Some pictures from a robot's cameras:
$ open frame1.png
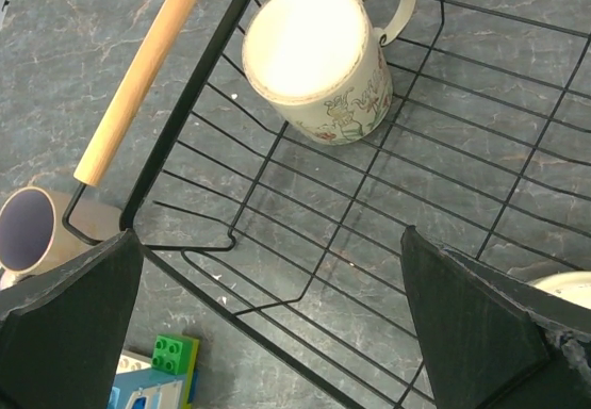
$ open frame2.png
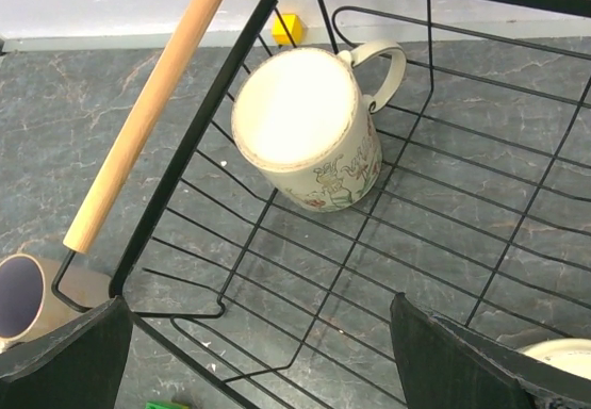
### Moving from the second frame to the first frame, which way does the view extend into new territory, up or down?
down

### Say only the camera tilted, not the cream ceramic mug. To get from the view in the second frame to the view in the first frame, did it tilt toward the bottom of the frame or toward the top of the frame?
toward the bottom of the frame

